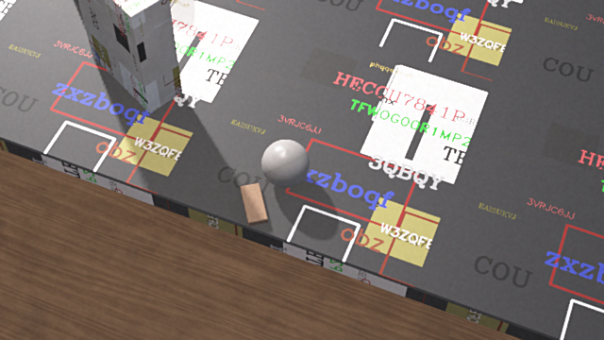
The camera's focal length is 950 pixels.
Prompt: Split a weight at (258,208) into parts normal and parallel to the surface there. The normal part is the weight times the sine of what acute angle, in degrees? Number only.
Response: 90

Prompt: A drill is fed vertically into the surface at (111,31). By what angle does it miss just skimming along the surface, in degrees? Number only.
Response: 0

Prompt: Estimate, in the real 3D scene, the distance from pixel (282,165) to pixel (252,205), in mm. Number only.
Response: 61

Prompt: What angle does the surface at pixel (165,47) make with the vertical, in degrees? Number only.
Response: 0

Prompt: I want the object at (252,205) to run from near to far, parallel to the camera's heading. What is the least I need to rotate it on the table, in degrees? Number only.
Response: 14

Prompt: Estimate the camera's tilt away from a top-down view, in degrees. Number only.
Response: 34

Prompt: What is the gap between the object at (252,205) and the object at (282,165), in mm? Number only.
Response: 12

